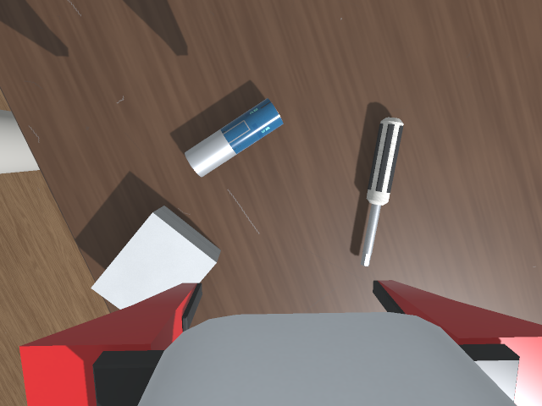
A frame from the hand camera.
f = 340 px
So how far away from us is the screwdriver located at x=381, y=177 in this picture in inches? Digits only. 9.7
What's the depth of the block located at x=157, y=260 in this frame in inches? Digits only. 9.3
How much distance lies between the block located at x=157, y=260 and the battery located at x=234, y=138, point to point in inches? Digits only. 3.9
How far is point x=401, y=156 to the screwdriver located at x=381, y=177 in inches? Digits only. 1.2
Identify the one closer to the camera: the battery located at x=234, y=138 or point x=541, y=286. battery located at x=234, y=138
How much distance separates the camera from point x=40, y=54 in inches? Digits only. 9.4
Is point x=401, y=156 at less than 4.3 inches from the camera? no
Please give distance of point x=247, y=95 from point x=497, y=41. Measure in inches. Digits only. 7.3
